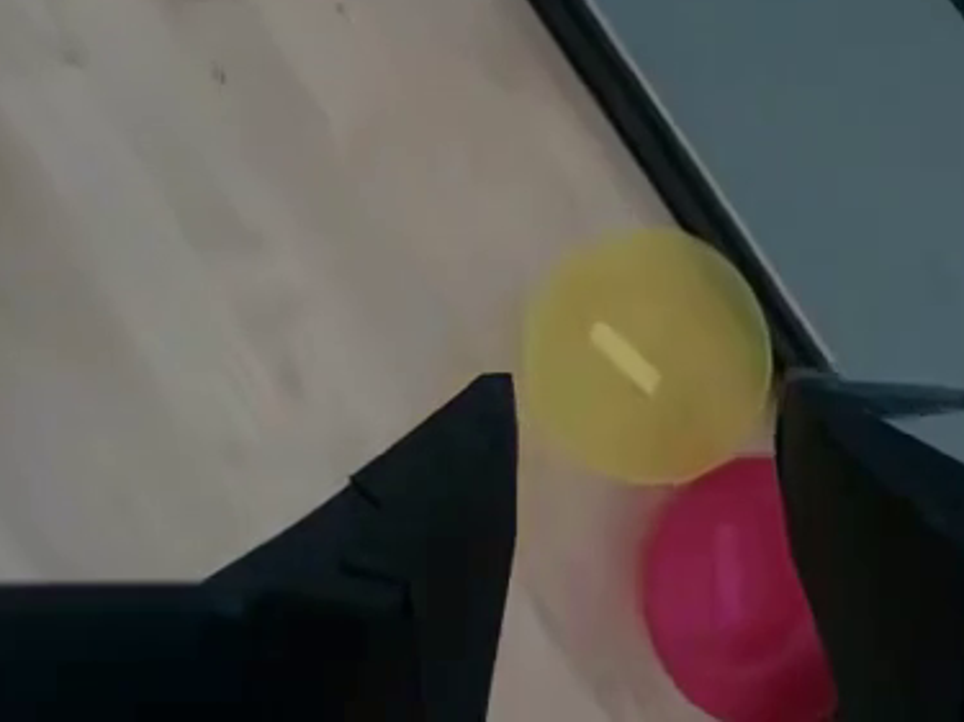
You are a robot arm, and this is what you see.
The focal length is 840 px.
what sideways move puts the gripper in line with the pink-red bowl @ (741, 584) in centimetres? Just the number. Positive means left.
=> -8
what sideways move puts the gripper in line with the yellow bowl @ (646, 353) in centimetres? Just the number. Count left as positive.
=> -3
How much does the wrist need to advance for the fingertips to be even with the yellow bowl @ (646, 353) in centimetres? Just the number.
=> 29
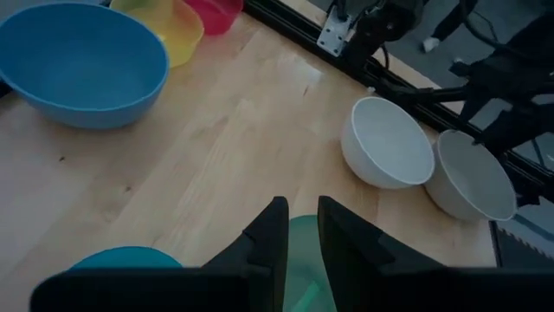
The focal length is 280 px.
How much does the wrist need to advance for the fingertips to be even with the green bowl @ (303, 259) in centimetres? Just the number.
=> 18
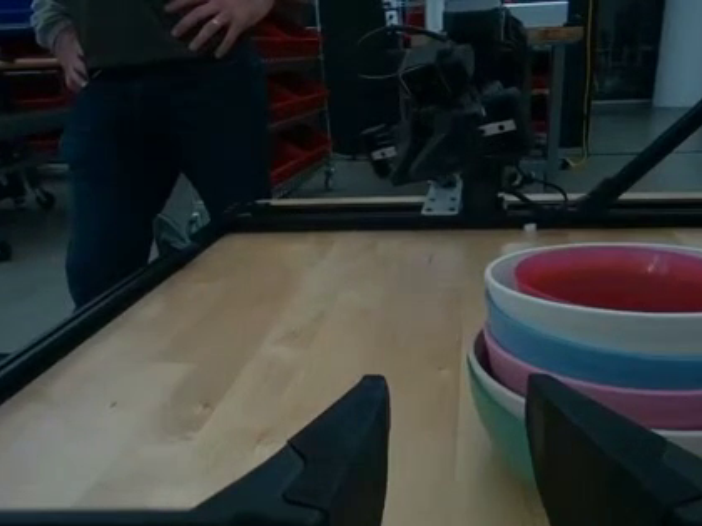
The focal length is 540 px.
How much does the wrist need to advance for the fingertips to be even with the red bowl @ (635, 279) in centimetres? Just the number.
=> 22
